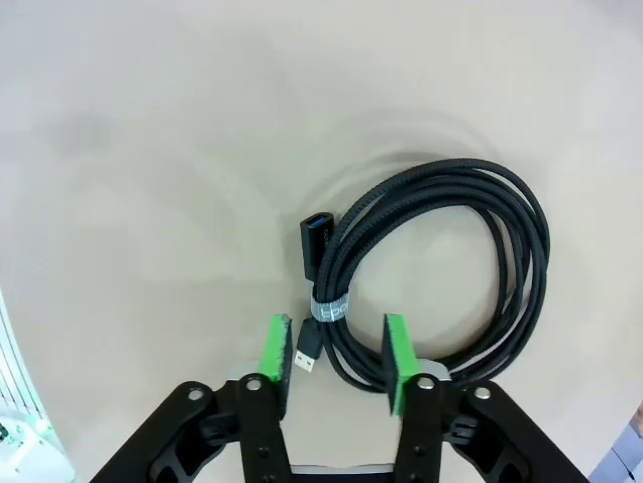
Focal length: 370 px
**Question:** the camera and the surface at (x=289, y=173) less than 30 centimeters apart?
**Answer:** Yes.

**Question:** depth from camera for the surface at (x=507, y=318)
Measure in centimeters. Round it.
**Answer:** 19

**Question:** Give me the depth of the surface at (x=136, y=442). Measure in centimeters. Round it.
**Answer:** 8

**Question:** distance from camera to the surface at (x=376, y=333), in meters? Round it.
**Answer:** 0.20

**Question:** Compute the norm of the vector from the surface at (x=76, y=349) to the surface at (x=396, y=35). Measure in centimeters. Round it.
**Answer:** 27

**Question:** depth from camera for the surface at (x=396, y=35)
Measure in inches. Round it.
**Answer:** 6

